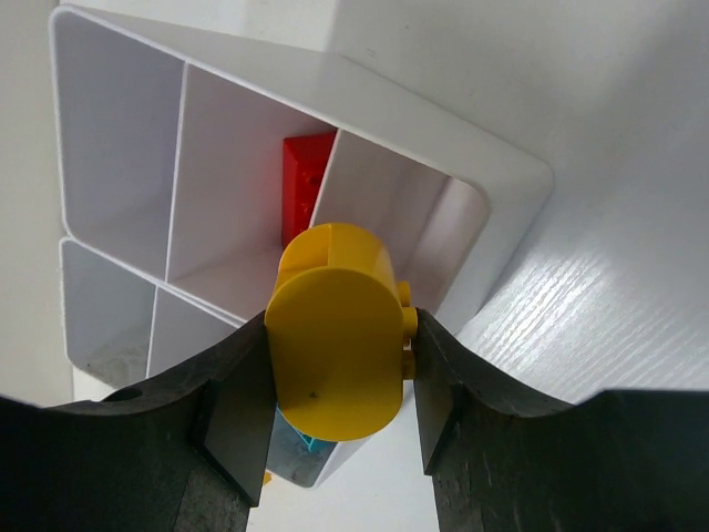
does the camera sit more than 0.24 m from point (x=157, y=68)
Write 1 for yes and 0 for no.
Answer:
0
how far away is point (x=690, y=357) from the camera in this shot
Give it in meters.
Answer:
0.167 m.
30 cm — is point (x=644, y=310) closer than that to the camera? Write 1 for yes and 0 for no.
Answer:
1
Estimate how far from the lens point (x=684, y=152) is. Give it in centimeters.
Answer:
15.3 cm.
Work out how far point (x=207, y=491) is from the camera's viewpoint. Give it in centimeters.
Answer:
7.7 cm.
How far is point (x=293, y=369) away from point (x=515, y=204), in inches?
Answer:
3.7 in.
